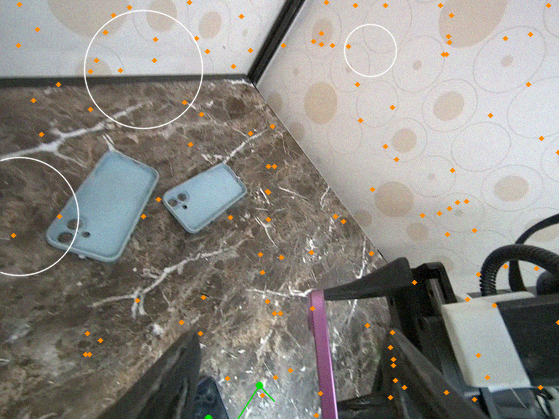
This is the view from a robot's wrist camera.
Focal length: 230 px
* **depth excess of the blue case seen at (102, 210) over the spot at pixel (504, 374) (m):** 0.232
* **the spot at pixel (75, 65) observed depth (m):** 0.403
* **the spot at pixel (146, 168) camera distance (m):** 0.382
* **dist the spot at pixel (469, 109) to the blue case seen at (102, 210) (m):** 0.704
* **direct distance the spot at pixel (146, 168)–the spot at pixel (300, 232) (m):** 0.310
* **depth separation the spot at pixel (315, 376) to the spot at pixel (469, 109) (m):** 0.107
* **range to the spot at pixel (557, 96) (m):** 0.417
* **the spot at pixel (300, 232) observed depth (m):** 0.519
